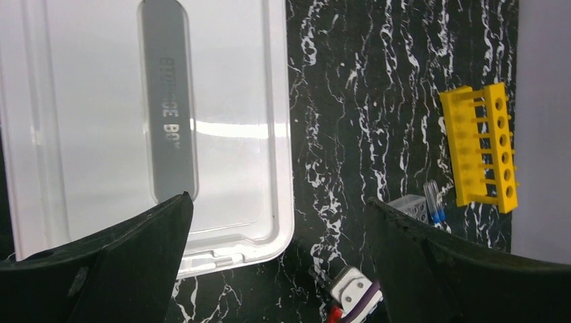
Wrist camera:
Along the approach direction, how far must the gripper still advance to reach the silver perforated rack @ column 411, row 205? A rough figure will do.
18 centimetres

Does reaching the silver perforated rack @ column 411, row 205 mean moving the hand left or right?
Right

